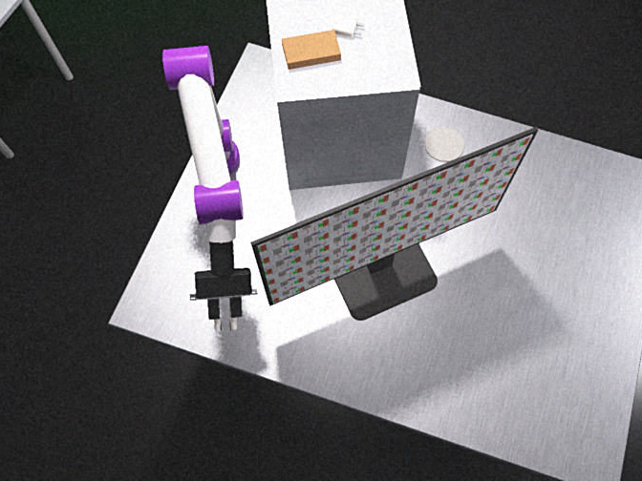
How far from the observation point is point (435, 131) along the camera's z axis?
1.694 meters

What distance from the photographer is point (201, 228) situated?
1603mm

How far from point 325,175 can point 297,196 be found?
0.093 m

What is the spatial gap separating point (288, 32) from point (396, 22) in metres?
0.224

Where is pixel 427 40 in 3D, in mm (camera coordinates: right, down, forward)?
(428, -806, 2673)

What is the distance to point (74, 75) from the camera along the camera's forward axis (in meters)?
2.625

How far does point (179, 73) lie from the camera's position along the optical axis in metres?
1.261

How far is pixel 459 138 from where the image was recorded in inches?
66.30

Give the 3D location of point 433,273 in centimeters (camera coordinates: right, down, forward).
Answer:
(26.0, 7.6, 153.9)

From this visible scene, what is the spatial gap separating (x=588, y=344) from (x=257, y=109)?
98.7 cm

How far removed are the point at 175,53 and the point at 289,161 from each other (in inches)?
14.29

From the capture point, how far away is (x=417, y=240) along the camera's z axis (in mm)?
1436

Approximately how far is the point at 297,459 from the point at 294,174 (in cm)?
96.6

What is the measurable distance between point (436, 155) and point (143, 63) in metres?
1.462

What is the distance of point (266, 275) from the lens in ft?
4.057

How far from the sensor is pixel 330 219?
113.5cm

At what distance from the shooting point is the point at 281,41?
1351 millimetres

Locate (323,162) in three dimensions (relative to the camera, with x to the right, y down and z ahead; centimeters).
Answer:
(0.6, -17.8, 153.2)
